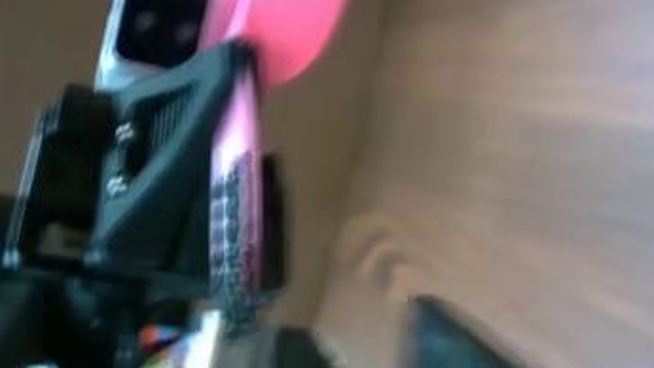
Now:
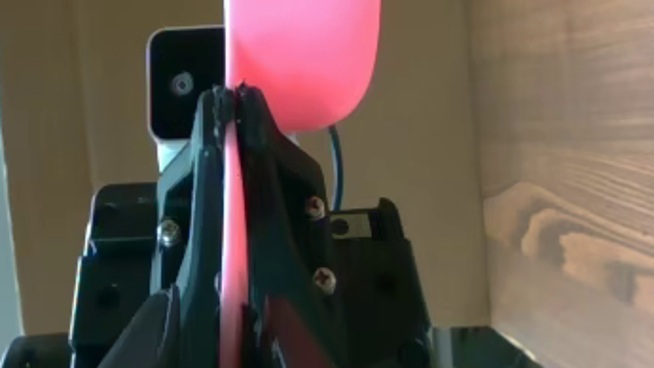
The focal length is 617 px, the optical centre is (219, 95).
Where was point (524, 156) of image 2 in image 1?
[386, 188]
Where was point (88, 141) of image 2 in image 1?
out of view
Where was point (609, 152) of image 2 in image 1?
[455, 204]
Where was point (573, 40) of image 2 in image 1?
[456, 99]
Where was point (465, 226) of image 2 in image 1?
[318, 236]
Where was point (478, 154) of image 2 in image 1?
[348, 176]
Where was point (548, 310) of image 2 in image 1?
[366, 326]
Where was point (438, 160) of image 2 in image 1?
[312, 171]
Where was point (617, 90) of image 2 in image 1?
[477, 152]
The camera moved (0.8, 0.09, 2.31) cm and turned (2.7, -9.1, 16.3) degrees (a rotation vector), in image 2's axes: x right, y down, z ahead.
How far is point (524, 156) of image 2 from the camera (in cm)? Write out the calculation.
In image 1: (386, 188)
Lens distortion: small
Corrected for the turn = (386, 188) rotated by (-2.7, 9.1, -16.3) degrees = (523, 156)
Disparity in x = 523 − 524 = -1 px, too small to triangulate
Estimated depth ≈ 80.9 cm
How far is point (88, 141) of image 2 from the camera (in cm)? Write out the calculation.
In image 1: out of view, so can't triangulate
Estimated depth ≈ 95.9 cm
